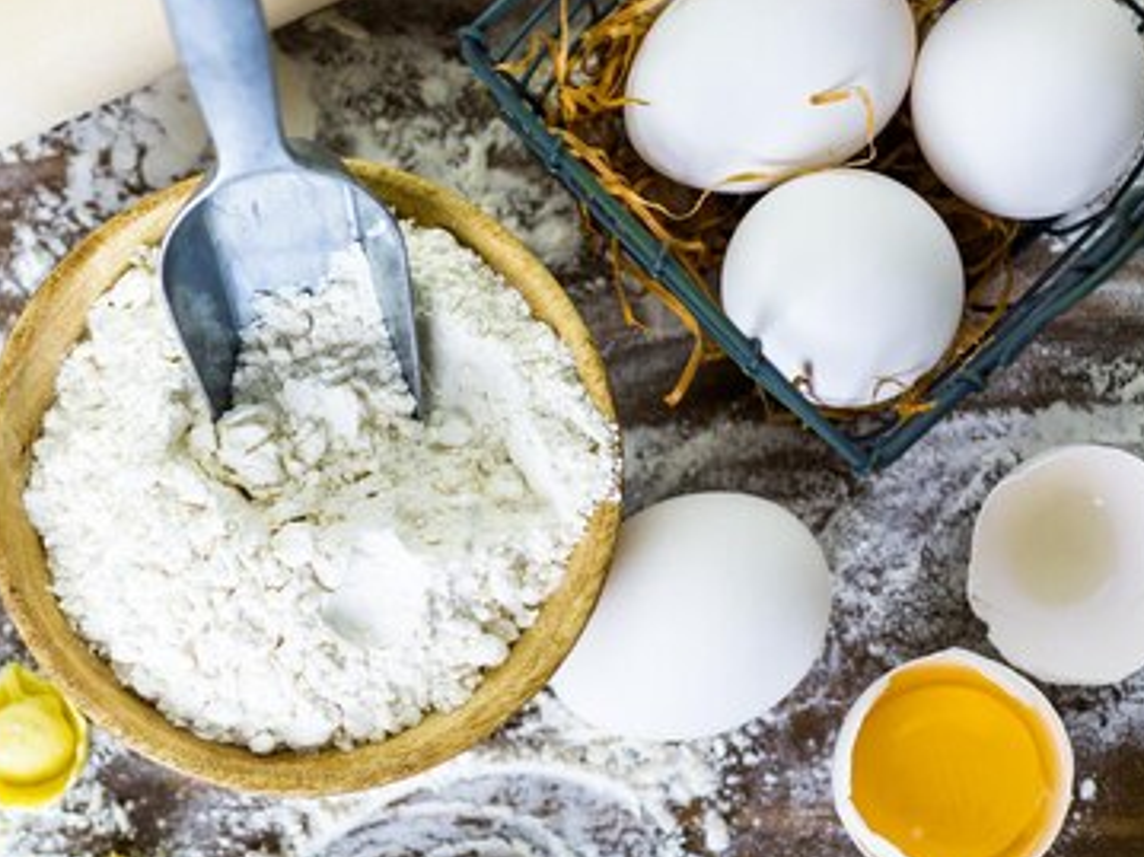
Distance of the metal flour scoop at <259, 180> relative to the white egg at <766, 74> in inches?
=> 3.8
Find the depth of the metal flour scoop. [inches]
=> 21.6
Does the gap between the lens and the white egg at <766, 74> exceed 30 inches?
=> No.
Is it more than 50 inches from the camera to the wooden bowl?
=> No.
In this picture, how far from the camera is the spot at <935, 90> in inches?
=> 21.8
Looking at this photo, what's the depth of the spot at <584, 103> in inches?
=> 22.8
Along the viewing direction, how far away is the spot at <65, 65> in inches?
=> 23.1
